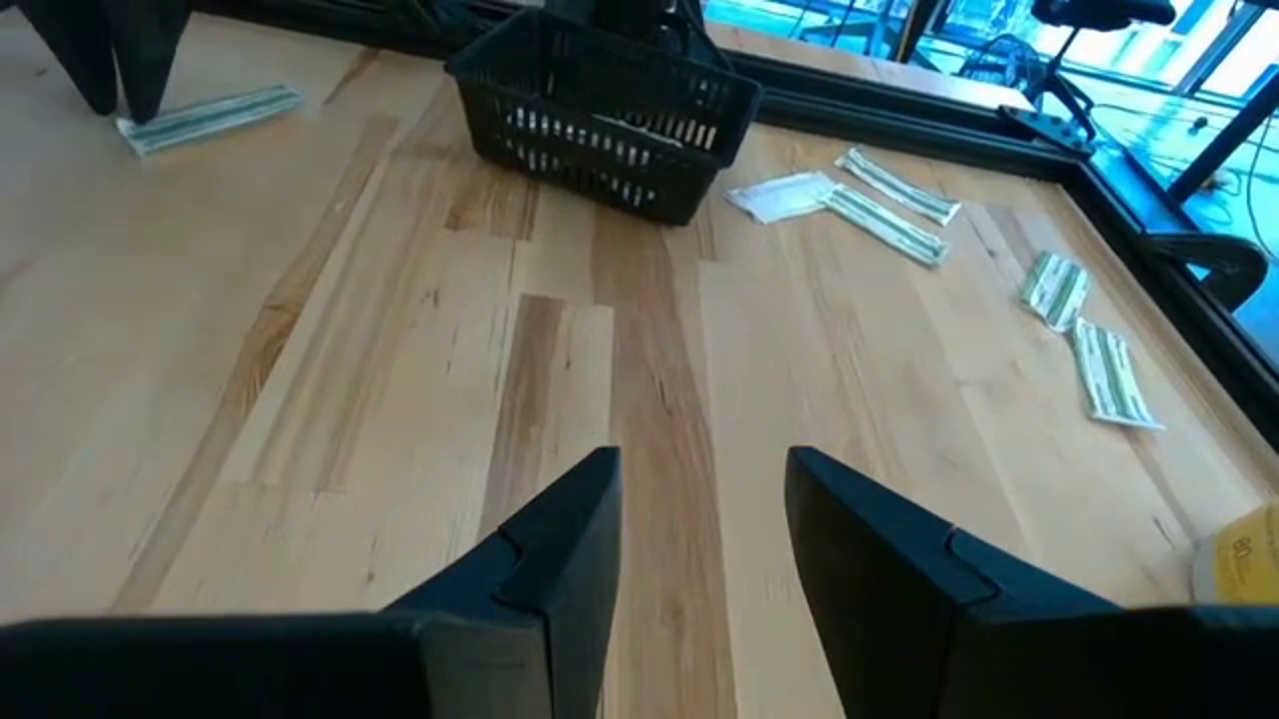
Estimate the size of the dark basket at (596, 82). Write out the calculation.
Real size ~ 15.3 cm
Opposite edges: (449, 65), (731, 160)
Size in pixels = sqrt((731 - 449)**2 + (160 - 65)**2) = 298 px
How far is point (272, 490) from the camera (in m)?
0.217
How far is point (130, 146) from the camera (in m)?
0.317
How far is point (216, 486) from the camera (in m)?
0.214
